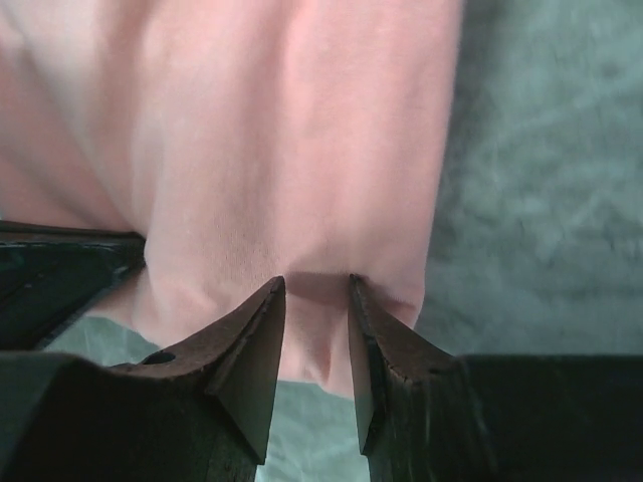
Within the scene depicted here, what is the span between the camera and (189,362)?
0.074 meters

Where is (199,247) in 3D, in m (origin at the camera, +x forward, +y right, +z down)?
(0.163, -0.054, 0.004)

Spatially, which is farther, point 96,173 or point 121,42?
point 96,173

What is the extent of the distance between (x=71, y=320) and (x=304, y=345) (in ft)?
0.354

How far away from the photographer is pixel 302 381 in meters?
0.166

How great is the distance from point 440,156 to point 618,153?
46 mm

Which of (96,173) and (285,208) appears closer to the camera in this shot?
(285,208)

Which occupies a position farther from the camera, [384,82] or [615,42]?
[384,82]

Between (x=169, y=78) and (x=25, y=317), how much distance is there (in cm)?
11.6

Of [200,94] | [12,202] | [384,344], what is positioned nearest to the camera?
[384,344]

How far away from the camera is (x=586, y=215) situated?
111 millimetres

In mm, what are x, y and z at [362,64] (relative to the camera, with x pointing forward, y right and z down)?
(120, 10, -53)

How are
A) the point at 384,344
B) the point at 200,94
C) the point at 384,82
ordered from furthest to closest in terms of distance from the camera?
1. the point at 200,94
2. the point at 384,82
3. the point at 384,344

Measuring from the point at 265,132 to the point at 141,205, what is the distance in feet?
0.254

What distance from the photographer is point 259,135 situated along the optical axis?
0.140m

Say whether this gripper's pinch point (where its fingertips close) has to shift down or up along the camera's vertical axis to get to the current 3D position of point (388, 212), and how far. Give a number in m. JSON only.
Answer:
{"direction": "up", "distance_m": 0.027}

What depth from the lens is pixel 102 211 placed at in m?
0.188

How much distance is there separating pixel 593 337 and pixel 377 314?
7.3 cm

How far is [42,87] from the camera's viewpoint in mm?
174

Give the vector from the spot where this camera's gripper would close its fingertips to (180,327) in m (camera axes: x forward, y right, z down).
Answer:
(0.033, -0.064, 0.023)

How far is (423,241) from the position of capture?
13.1cm

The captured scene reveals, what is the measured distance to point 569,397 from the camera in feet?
0.103

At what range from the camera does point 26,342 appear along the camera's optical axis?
16.5 centimetres

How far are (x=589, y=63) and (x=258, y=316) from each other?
10.7cm

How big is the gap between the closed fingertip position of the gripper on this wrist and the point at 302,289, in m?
0.007

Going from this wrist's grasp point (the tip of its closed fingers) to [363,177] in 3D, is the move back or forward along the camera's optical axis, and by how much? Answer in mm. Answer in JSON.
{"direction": "back", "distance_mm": 20}

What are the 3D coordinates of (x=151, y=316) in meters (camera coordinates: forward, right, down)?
(0.190, -0.086, 0.038)
